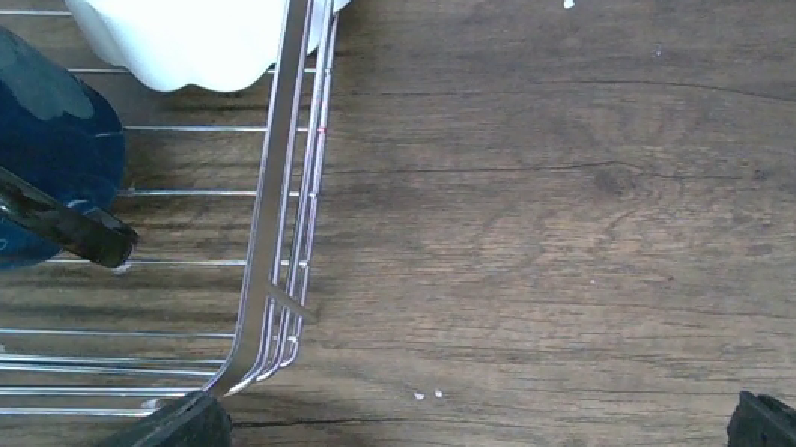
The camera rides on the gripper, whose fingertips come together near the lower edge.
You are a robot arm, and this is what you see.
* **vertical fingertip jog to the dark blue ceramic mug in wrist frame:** 0.9 cm up
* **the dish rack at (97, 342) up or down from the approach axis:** down
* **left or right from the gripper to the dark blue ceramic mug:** left
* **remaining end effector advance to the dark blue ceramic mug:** 13.5 cm
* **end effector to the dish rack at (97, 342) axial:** 14.0 cm
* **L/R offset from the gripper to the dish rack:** 17.1 cm left
